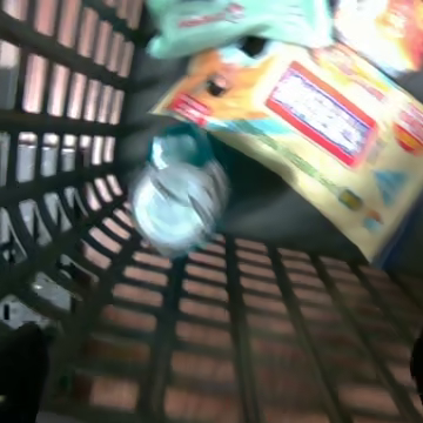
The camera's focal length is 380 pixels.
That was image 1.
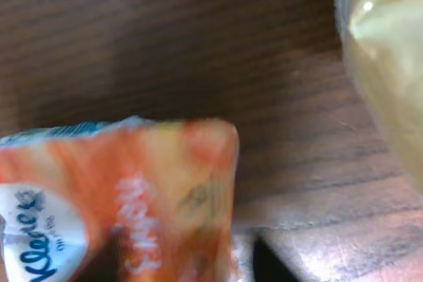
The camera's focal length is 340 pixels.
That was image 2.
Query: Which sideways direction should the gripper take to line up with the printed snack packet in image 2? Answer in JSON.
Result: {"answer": "left"}
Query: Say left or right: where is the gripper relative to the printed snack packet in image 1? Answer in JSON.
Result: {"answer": "left"}
